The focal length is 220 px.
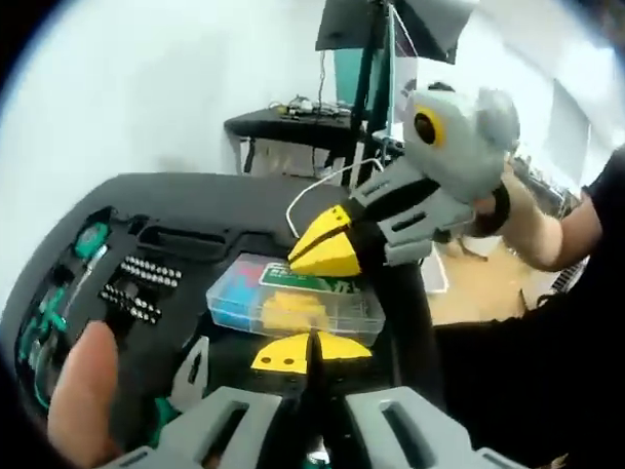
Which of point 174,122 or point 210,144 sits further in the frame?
point 210,144

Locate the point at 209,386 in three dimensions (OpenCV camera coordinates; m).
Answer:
(-0.061, 0.088, 0.093)

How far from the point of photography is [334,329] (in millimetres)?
123

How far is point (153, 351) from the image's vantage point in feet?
0.33

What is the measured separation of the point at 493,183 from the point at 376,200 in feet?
0.30

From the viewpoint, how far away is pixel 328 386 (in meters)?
0.06

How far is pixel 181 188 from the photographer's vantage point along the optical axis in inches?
12.21

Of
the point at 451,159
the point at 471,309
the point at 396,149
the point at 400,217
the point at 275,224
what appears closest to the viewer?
the point at 451,159

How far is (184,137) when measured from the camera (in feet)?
2.16

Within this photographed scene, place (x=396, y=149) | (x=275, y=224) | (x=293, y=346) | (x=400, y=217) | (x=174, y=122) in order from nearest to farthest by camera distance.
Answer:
1. (x=293, y=346)
2. (x=400, y=217)
3. (x=275, y=224)
4. (x=396, y=149)
5. (x=174, y=122)

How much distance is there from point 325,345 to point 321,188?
0.29 metres

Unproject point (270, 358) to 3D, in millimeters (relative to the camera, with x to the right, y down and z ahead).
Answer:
(-18, 51, 78)

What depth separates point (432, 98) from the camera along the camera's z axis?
10.3cm

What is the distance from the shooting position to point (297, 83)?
145.4 cm

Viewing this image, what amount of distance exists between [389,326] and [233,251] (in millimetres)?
143

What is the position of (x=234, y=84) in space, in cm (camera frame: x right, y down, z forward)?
(-39.3, -74.3, 83.9)

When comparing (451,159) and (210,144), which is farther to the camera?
(210,144)

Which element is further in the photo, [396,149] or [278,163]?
[278,163]

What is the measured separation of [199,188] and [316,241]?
0.856 ft

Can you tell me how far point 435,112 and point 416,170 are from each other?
0.06m

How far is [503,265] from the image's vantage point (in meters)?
1.30

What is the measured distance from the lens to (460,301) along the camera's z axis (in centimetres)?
103.6

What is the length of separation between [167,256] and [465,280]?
1.56 meters
